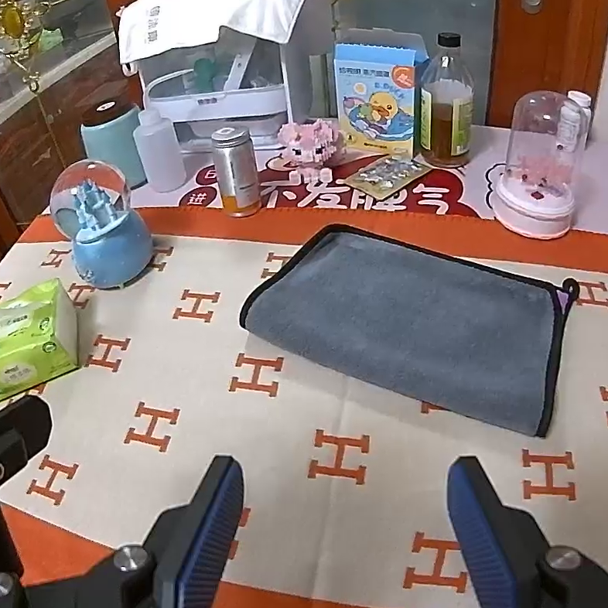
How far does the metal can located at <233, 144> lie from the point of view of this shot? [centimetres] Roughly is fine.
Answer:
53 cm
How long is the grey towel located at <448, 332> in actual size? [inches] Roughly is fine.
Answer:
12 in
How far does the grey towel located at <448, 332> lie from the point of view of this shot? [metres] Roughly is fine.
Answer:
0.45 m
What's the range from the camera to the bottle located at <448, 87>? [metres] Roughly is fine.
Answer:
0.57 m
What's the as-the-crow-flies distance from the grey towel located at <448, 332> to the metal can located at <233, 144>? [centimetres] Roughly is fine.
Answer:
34 cm
